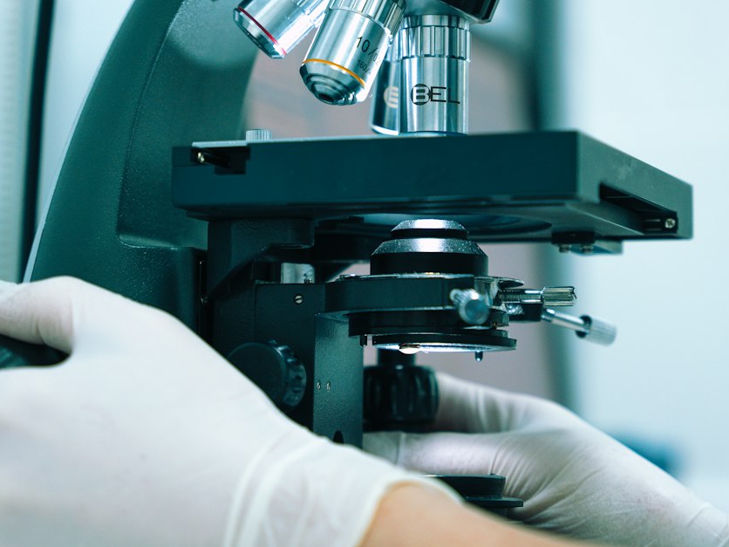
Measure the straight-line distance from the microscope stage seen at 439,187 to the silver objective lens seen at 352,39. Use centimetres. Roughly is fine. Tell me briefly.
Answer: Around 5 centimetres, point to point.
Looking at this photo, what's the depth of the silver objective lens seen at 352,39? Use centimetres. Roughly is fine. Tell me briefly.
Answer: Approximately 47 centimetres.
Give the depth of the microscope stage relative to the camera. Use centimetres. Roughly is fine. Answer in a sentence.
Answer: I'd say 44 centimetres.
Where along the depth axis is the surface at 609,481, counting from the camera? Use centimetres. Roughly is fine. Tell me briefly.
Answer: Close to 55 centimetres.
